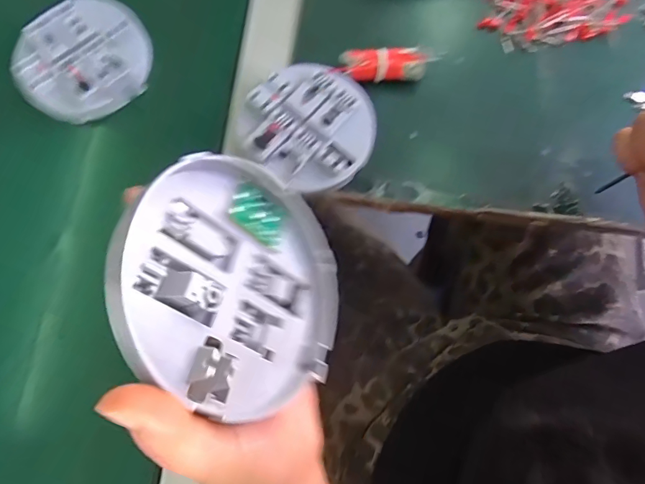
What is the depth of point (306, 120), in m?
0.32
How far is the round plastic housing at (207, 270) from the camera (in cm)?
18.3
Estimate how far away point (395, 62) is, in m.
0.34
